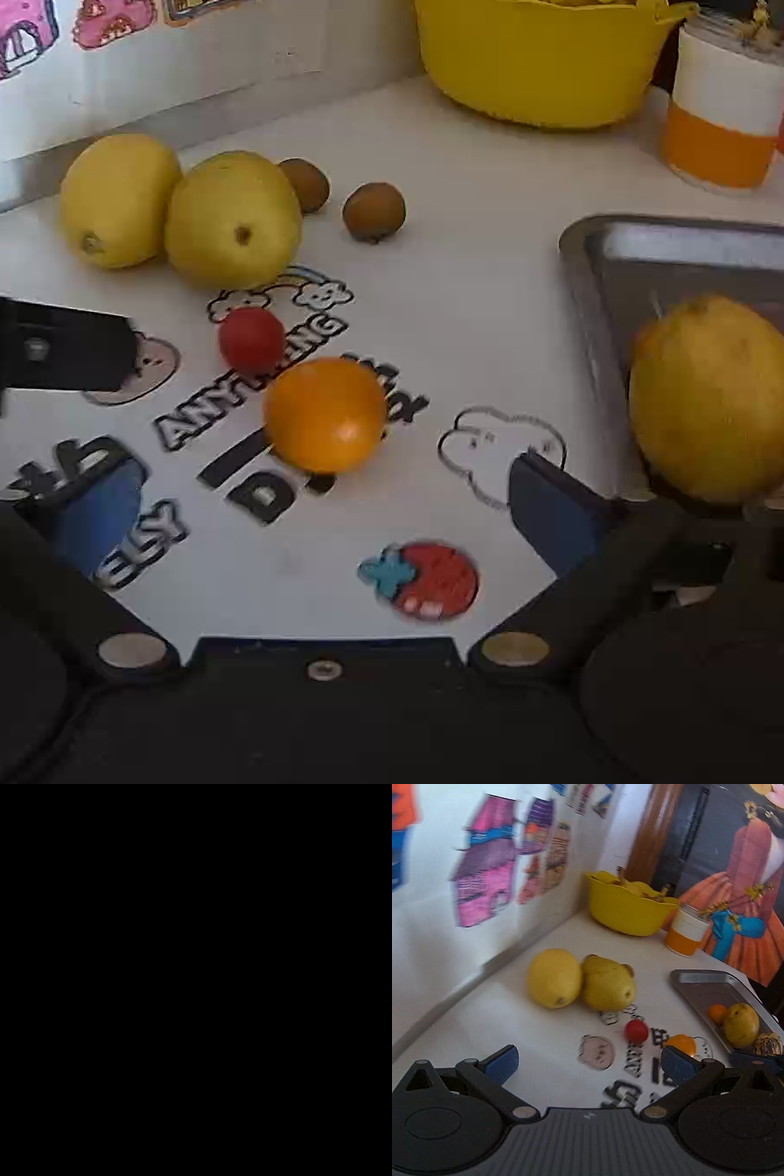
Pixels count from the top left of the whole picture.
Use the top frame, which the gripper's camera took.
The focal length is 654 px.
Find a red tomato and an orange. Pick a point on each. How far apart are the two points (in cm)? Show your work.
Red tomato: pixel (251, 336), depth ~ 21.1 cm
Orange: pixel (326, 415), depth ~ 17.3 cm
Difference across the image ~ 3.1 cm
Depth difference = 21.1 - 17.3 = 3.8 cm
Total distance = sqrt(difference across the image**2 + depth difference**2) = sqrt(3.1**2 + 3.8**2) = 4.9 cm
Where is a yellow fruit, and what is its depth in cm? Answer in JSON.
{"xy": [719, 397], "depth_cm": 14.5}
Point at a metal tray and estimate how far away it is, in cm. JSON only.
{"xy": [754, 249], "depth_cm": 27.4}
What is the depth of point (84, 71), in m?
0.29
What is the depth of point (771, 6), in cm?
27.0
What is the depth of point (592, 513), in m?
0.10
